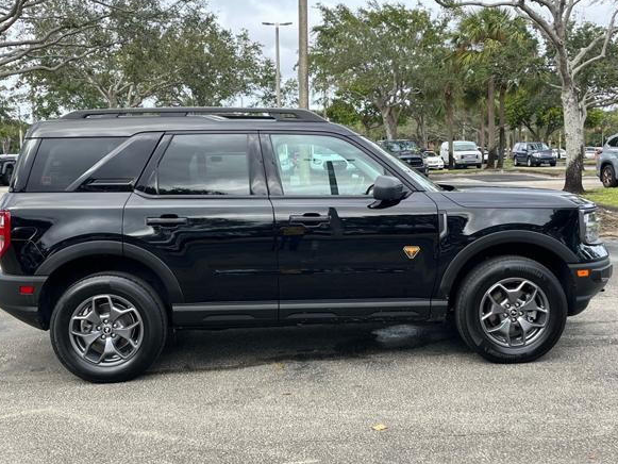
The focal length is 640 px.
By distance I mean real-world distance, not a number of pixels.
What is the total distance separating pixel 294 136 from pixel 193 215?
0.93m

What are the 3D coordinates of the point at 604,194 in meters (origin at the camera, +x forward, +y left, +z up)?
(16.28, -7.56, 0.97)

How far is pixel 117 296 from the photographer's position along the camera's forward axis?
4.36 meters

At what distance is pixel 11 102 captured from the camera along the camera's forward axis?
4029 centimetres

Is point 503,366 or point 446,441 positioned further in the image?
point 503,366

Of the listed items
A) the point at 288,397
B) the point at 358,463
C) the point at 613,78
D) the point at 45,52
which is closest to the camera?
the point at 358,463

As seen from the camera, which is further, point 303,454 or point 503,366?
point 503,366

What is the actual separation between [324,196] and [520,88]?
38531 mm

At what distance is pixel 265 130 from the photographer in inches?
181

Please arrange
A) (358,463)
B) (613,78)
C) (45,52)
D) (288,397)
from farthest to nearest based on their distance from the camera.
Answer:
1. (613,78)
2. (45,52)
3. (288,397)
4. (358,463)

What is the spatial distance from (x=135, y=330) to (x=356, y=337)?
1879 mm

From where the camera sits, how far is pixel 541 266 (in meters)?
4.55

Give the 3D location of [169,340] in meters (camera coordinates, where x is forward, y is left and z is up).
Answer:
(5.36, 1.17, -0.90)

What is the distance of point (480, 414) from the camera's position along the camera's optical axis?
12.4ft

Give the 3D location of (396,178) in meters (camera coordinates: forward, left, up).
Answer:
(4.51, -0.62, 0.38)

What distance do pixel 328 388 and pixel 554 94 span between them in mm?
36254

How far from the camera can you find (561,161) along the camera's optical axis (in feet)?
171

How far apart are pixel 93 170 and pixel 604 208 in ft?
40.5

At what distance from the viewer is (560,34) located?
1622 centimetres

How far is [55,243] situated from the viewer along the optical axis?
431 centimetres

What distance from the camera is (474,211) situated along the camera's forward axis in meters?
4.51

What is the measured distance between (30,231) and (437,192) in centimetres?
284
